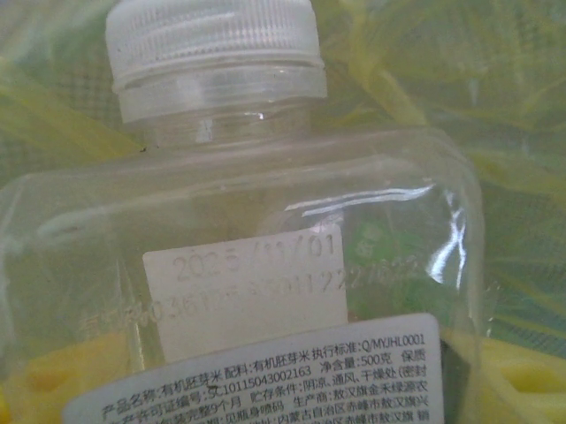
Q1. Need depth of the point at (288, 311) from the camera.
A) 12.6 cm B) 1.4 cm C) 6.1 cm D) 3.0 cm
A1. C)

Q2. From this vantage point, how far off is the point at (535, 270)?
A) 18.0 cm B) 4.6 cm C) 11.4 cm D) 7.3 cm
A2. A)

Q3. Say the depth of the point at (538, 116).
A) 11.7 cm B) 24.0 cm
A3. A)

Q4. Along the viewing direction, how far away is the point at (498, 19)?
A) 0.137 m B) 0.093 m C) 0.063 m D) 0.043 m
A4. B)

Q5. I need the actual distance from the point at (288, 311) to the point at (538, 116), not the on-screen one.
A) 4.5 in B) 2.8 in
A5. A)

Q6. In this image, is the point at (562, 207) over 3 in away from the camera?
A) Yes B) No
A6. A)

